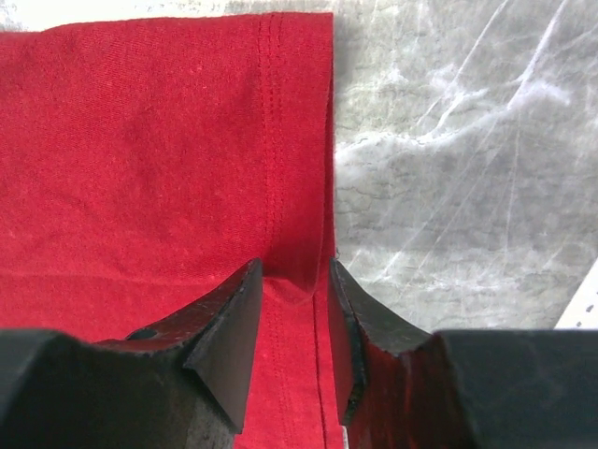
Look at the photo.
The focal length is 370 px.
**How far from the camera would you say point (318, 360) is? (in cm) Tell me briefly.**
Depth: 20.4 centimetres.

**How far from the camera would you say point (35, 389) is? (in cm) Tell me briefly.**
Depth: 3.3 centimetres.

**How far from the camera would you say point (543, 130) is? (in cm) Tell me briefly.**
Depth: 15.0 centimetres.

**How far from the camera would you say point (515, 72) is? (in cm) Tell me briefly.**
Depth: 14.1 centimetres.

